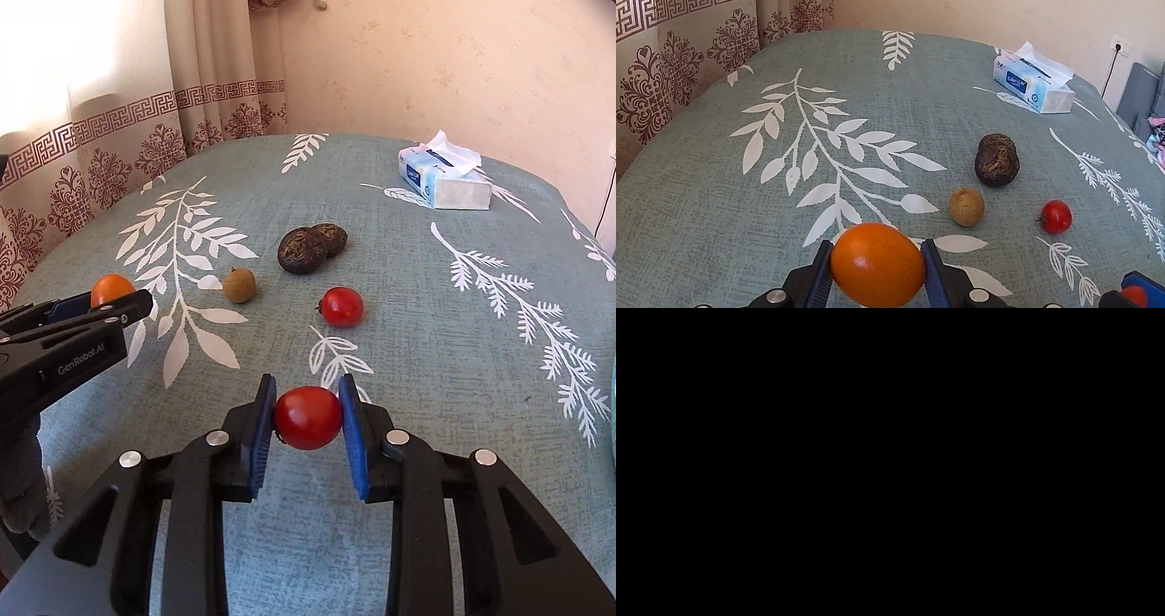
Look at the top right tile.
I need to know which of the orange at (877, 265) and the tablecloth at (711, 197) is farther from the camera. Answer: tablecloth
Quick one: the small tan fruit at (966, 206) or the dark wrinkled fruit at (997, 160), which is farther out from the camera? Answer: dark wrinkled fruit
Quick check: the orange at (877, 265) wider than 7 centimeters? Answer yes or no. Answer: no
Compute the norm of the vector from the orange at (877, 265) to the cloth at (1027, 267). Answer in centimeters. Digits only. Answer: 12.9
